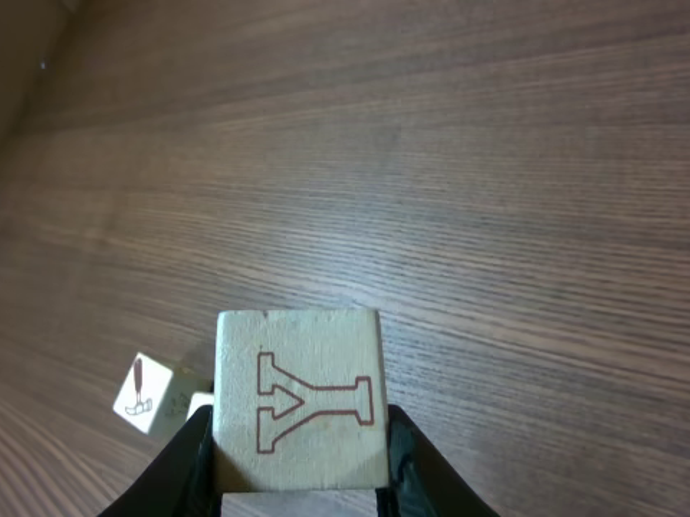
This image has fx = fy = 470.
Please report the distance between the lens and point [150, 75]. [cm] 37.9 cm
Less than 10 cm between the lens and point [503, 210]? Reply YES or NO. NO
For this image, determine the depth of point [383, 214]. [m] 0.228 m
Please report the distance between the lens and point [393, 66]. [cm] 26.2 cm
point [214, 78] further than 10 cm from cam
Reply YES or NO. YES
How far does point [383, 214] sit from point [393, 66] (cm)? 9.3 cm
